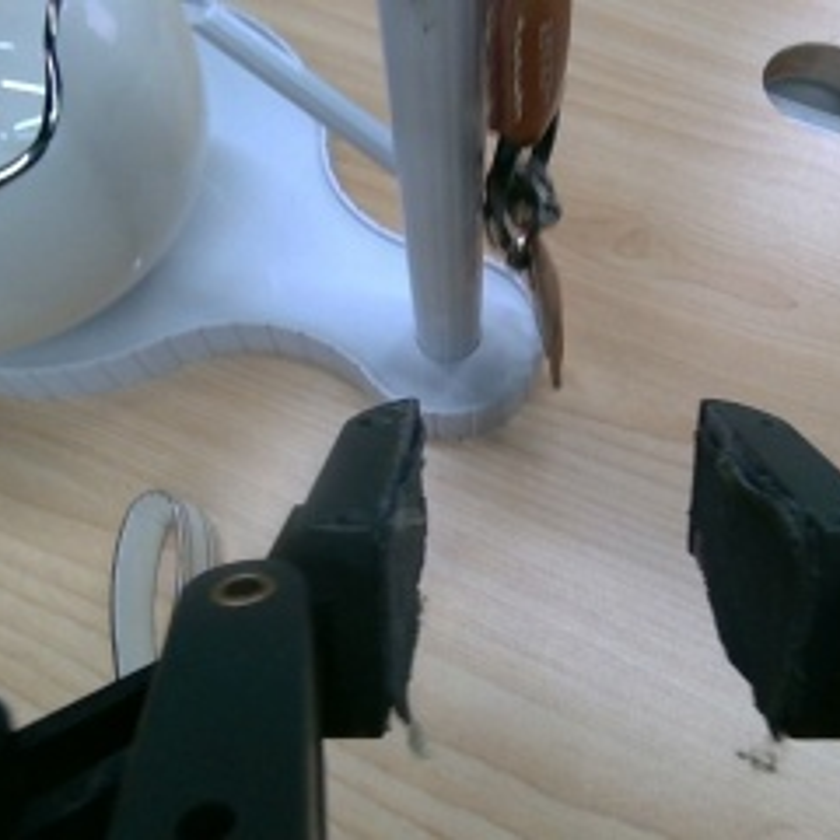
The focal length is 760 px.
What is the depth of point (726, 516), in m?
0.09
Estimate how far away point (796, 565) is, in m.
0.07
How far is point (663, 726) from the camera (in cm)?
19.9
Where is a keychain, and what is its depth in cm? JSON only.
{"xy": [540, 75], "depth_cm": 13.4}
